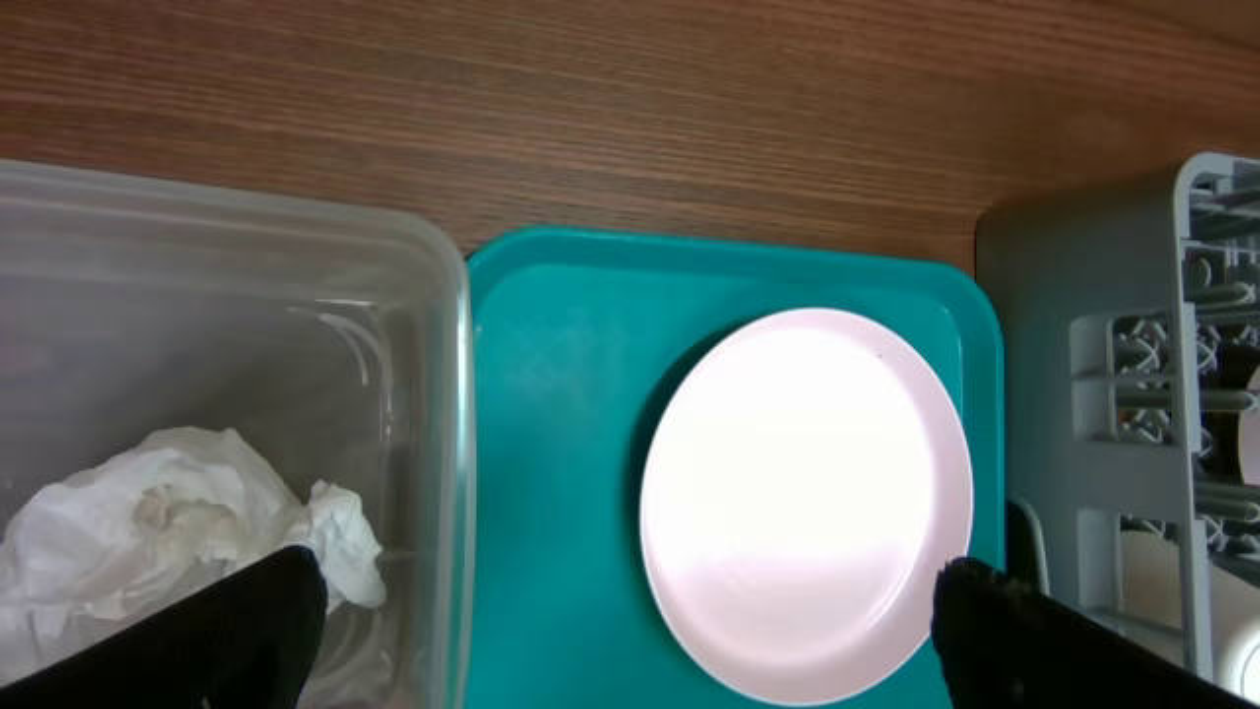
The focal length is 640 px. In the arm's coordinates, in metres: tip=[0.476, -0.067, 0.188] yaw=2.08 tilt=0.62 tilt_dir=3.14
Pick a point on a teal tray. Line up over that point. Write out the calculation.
Teal tray: at (605, 306)
Spot straight below the gripper: (478, 465)
Error right in the picture ≈ 0.055 m
Error up in the picture ≈ 0.072 m
Picture right, in the arm's axes = (cos(yaw), sin(yaw)) = (cos(2.08), sin(2.08)) = (-0.487, 0.873)
Picture up, in the arm's axes = (-sin(yaw), cos(yaw)) = (-0.873, -0.487)
Move = error right · picture right + error up · picture up = 0.055 · (-0.487, 0.873) + 0.072 · (-0.873, -0.487) = (-0.090, 0.013) m
New position = tip + move = (0.476, -0.067) + (-0.090, 0.013) = (0.386, -0.054) m
Length of the move = √((-0.090)² + 0.013²) = 0.091 m
Already lined up (within 0.02 m)? 0.091 ≥ 0.02, so no
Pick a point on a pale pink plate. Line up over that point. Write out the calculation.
Pale pink plate: at (808, 509)
Spot straight below the gripper: (478, 465)
Error right in the picture ≈ 0.164 m
Error up in the picture ≈ -0.025 m
Picture right, in the arm's axes = (cos(yaw), sin(yaw)) = (cos(2.08), sin(2.08)) = (-0.487, 0.873)
Picture up, in the arm's axes = (-sin(yaw), cos(yaw)) = (-0.873, -0.487)
Move = error right · picture right + error up · picture up = 0.164 · (-0.487, 0.873) + (-0.025) · (-0.873, -0.487) = (-0.058, 0.155) m
New position = tip + move = (0.476, -0.067) + (-0.058, 0.155) = (0.418, 0.088) m
Length of the move = √((-0.058)² + 0.155²) = 0.165 m
Already lined up (within 0.02 m)? 0.165 ≥ 0.02, so no
